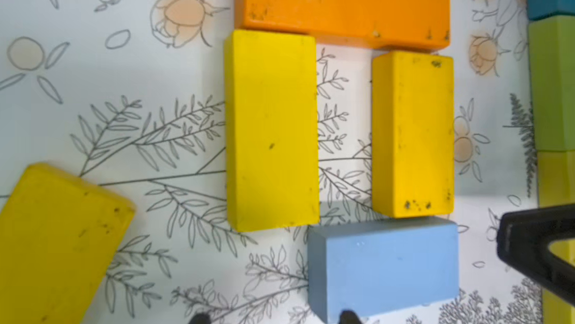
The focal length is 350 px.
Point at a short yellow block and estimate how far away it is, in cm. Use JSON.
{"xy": [271, 105], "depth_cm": 11.5}
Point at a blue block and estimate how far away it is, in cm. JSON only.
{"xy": [382, 267], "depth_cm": 12.9}
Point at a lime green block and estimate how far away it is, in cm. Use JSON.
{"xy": [562, 36], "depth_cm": 16.5}
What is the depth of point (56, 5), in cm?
10.6
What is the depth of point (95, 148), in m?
0.109
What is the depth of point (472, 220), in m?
0.163
